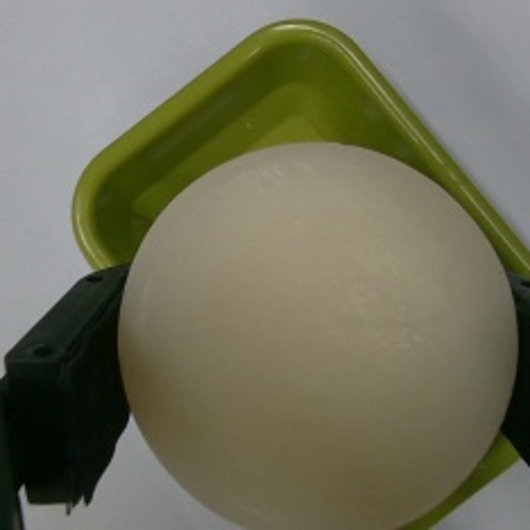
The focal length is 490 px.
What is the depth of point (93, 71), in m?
0.171
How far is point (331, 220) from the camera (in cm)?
7.3
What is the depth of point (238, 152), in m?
0.156
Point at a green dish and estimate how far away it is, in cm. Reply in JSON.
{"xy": [293, 87], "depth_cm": 14.7}
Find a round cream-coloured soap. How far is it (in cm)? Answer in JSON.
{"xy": [318, 320], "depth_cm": 7.2}
